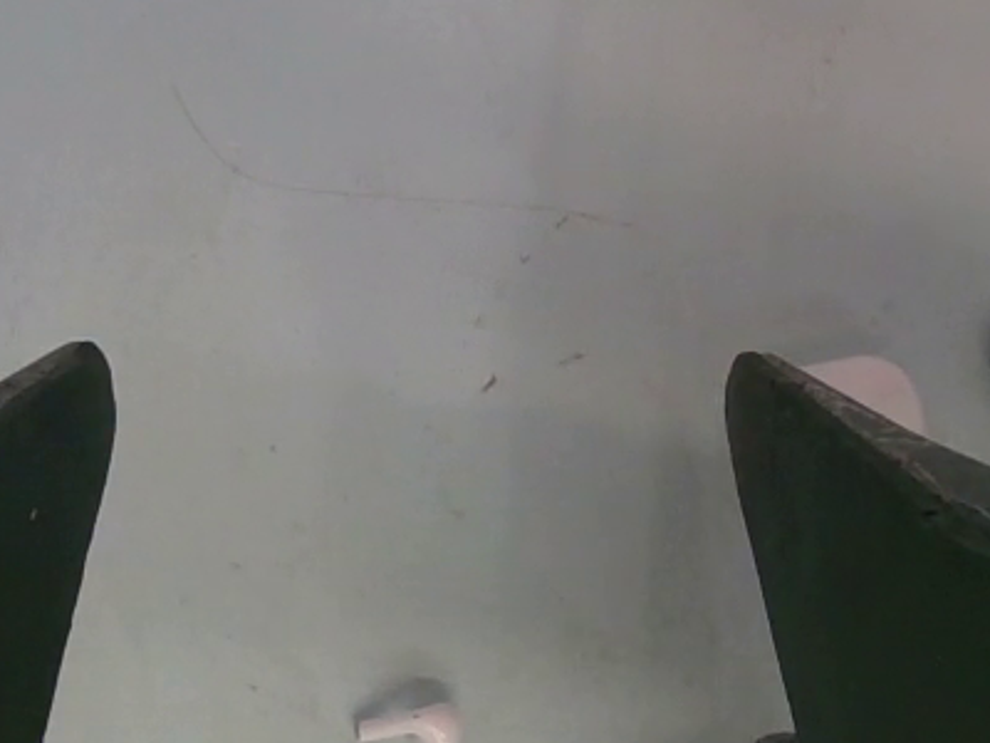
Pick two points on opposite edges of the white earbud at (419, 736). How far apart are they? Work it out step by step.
True size ≈ 3.1 cm
Edges: (357, 736), (459, 736)
Apparent size = 459 − 357 = 102 px
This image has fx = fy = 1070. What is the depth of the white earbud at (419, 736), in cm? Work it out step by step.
Depth = focal length × true size / apparent size = 1070 × 3.1 / 102 = 32.5 cm
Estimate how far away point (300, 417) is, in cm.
34.3
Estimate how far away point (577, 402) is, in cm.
36.2
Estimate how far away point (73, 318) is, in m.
0.335
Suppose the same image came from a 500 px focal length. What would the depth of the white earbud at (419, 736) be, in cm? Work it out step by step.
Depth = focal length × true size / apparent size = 500 × 3.1 / 102 = 15.2 cm
